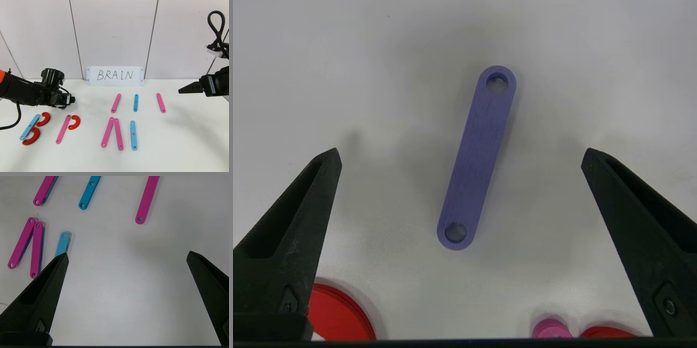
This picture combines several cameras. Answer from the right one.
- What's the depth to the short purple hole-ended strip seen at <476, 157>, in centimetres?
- roughly 14.5 cm
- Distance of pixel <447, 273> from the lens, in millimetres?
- roughly 153 mm
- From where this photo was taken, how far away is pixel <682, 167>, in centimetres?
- roughly 15.5 cm
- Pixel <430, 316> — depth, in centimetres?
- roughly 15.2 cm
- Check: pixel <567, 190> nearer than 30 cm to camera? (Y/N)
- Y
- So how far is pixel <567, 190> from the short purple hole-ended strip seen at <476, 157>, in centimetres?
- roughly 4.8 cm
